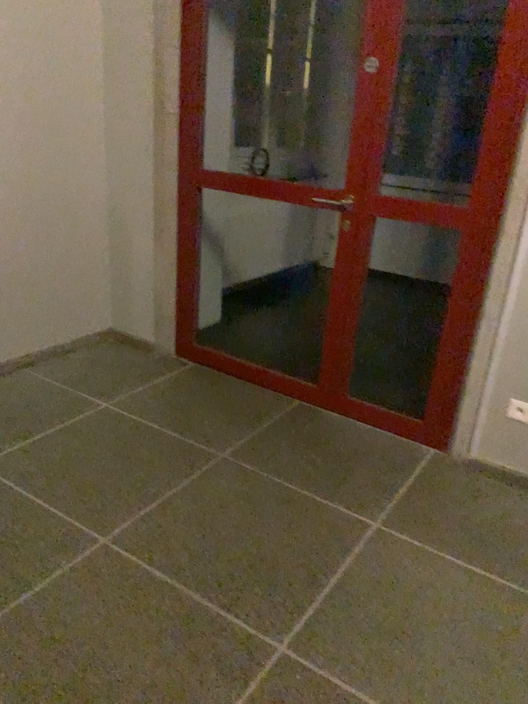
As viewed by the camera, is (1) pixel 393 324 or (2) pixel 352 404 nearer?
(2) pixel 352 404

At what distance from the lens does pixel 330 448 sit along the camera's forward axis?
8.81ft

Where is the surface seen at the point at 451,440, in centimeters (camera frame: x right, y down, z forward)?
(85, 43, 266)

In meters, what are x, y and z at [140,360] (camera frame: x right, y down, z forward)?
(-0.72, 0.09, 3.42)

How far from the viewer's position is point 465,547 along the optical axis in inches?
83.1

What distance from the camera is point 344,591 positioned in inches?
73.7

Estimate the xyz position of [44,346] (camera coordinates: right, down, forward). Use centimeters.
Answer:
(-125, 1, 336)

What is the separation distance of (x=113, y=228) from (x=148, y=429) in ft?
4.46

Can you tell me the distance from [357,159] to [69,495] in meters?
1.81

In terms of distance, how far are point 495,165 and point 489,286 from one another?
18.2 inches

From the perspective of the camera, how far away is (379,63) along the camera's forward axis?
7.80 feet

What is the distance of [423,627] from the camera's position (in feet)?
5.80

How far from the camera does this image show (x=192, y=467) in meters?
2.46

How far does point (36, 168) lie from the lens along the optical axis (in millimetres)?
3004

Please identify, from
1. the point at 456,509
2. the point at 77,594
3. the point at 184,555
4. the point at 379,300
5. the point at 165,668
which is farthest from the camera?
the point at 379,300

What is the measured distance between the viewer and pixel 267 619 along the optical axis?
5.76ft

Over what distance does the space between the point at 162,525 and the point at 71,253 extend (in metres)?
1.86

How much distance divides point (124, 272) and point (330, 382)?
146 centimetres

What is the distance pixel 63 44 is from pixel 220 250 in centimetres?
167

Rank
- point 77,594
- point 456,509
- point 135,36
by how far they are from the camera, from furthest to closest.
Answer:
point 135,36 → point 456,509 → point 77,594

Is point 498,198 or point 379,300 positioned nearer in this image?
point 498,198

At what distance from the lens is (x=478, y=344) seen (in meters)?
2.43

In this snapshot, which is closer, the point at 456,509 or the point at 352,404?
the point at 456,509
